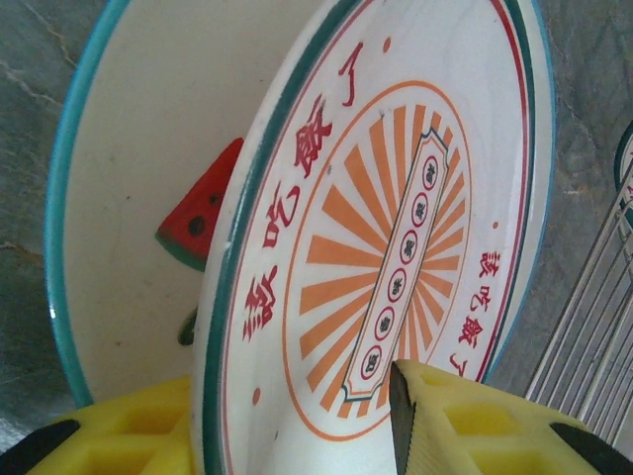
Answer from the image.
Operator: does the watermelon plate at (139,198) sit closer to the lens than point (459,67) does
(Y/N)
Robot: Y
Operator: Does point (499,244) or point (609,68) sit farther from the camera?
Robot: point (609,68)
Operator: Not the pixel distance, the real one: how far is the watermelon plate at (139,198) from point (546,245) in metres?
Robot: approximately 0.255 meters
Operator: I'd like the distance from the camera to point (603,423). Use metres.
Robot: approximately 0.465 meters
Operator: Which has the larger distance to the camera, point (546,245) or point (380,50)?
Robot: point (546,245)
Operator: How far do you reckon point (182,29) is from point (499,244) in metres?
Robot: approximately 0.148 meters
